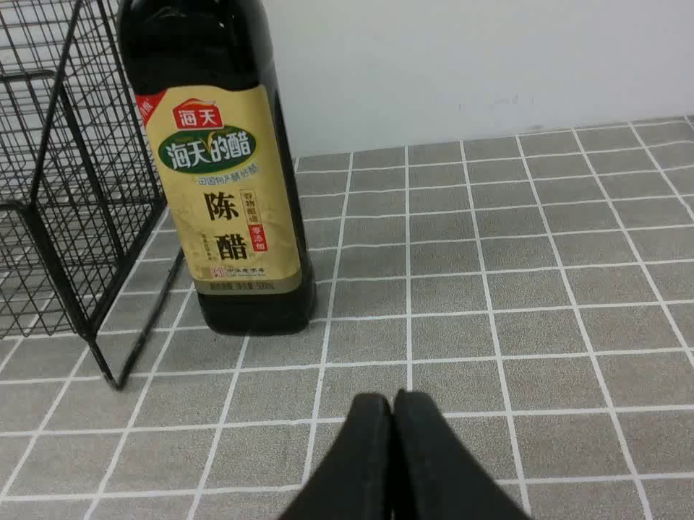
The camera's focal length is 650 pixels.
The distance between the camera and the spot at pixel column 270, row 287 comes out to 37.1 cm.
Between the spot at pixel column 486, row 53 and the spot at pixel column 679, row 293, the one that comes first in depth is the spot at pixel column 679, row 293.
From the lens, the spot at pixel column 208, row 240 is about 35.5 cm away.
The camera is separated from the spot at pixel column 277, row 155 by 33.6 cm.
